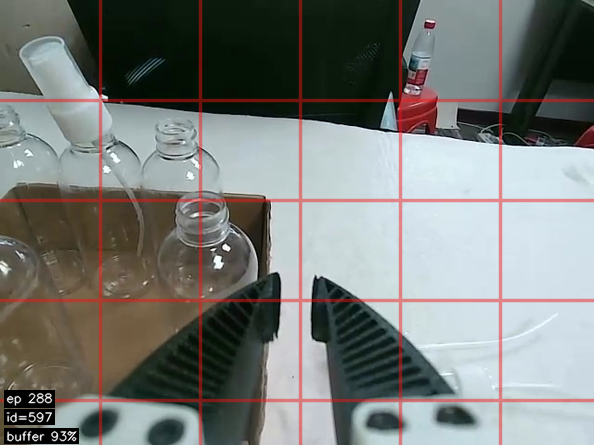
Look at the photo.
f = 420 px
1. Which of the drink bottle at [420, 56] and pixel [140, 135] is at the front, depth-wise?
Pretty sure it's pixel [140, 135].
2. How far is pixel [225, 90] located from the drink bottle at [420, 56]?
The distance is about 0.868 meters.
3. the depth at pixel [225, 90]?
0.591 meters.
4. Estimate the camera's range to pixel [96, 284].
About 0.254 meters from the camera.
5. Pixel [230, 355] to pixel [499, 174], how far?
Approximately 0.382 meters.
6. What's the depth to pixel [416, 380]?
Depth: 0.088 meters.
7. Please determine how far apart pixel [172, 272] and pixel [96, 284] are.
Estimated: 0.122 meters.
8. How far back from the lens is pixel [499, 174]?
Around 0.407 meters.
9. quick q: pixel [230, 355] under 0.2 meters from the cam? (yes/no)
yes
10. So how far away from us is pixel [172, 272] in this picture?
It's roughly 0.161 meters from the lens.
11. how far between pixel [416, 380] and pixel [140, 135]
approx 0.375 meters
